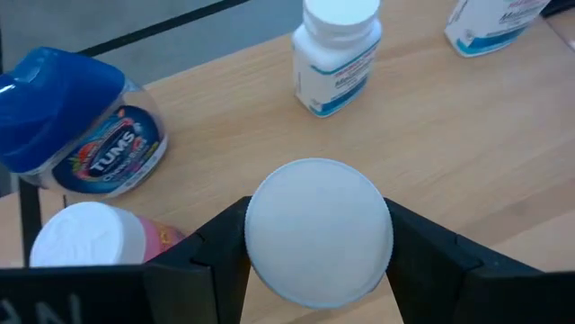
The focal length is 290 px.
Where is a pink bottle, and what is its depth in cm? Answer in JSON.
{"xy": [94, 238], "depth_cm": 11.3}
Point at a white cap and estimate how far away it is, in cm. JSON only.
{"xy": [316, 229], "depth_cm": 9.0}
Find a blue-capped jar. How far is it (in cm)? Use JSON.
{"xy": [77, 121], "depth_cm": 13.4}
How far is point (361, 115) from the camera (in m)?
0.216
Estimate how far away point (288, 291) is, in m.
0.087
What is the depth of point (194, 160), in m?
0.202
